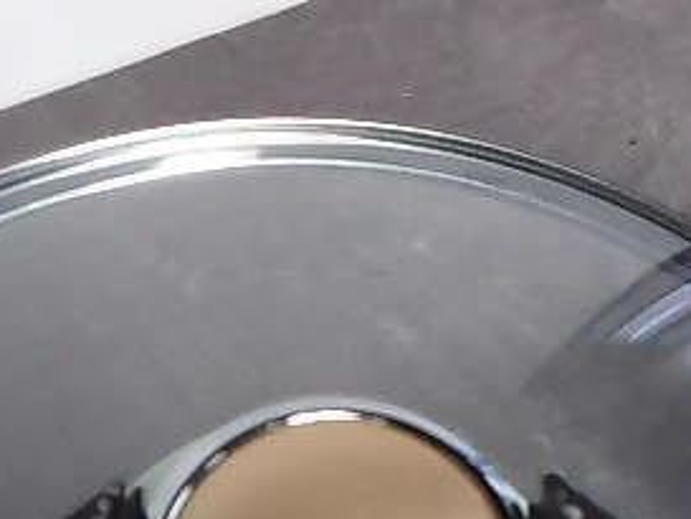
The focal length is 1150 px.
Query: The spot at pixel (236,155) from the lid at (16,363), distance? Reply in plain English.
Result: The distance from the spot at pixel (236,155) to the lid at (16,363) is 433mm.
Query: Between the spot at pixel (363,413) and the spot at pixel (183,203), how much farther out is the latter? Reply in plain English.
Result: Along the optical axis, the spot at pixel (183,203) is offset behind the spot at pixel (363,413) by 558mm.
Query: distance from camera to the lid at (16,363)? Reply in plain English.
Result: The z-distance from the camera to the lid at (16,363) is 641mm.
Query: Quick one: depth of the spot at pixel (616,102)? Reply in plain English.
Result: Seen from the camera, the spot at pixel (616,102) lies at a depth of 856mm.
Query: Judge whether the spot at pixel (155,320) lies more than 1000mm away from the camera. (Y/N)
Result: N
Query: Say whether the spot at pixel (669,6) is located less than 440mm from the camera that shot this. (Y/N)
Result: N
Query: If I'm looking through this camera, how far away is the spot at pixel (236,155)? Reply in plain English.
Result: The distance between the lens and the spot at pixel (236,155) is 247mm.
